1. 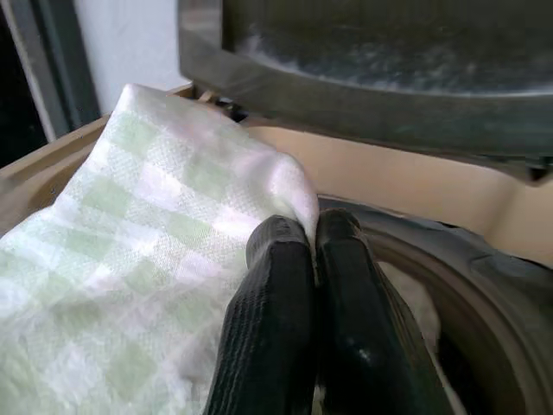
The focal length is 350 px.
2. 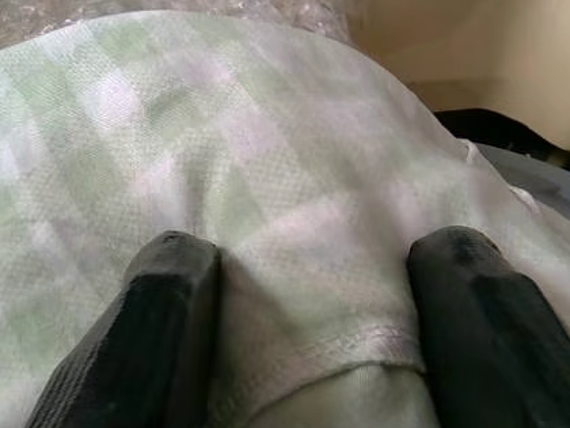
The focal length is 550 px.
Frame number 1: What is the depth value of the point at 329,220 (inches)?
Around 3.4 inches
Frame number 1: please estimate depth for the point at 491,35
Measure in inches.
Around 10.3 inches
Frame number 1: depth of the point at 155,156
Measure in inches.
Around 4.4 inches
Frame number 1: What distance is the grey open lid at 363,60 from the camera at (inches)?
Around 11.8 inches
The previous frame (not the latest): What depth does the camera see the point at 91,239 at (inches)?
Around 4.4 inches
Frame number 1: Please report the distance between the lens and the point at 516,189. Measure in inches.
Around 11.3 inches
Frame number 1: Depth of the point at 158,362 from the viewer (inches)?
Around 3.4 inches
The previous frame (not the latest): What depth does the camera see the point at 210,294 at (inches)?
Around 4.0 inches
